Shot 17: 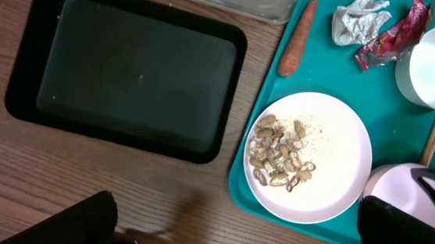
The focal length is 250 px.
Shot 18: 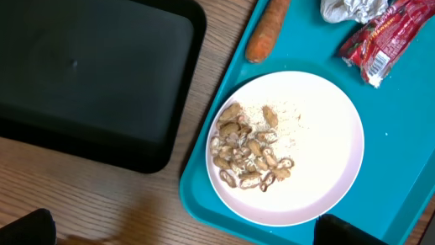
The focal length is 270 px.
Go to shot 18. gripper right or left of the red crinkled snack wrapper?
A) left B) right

A

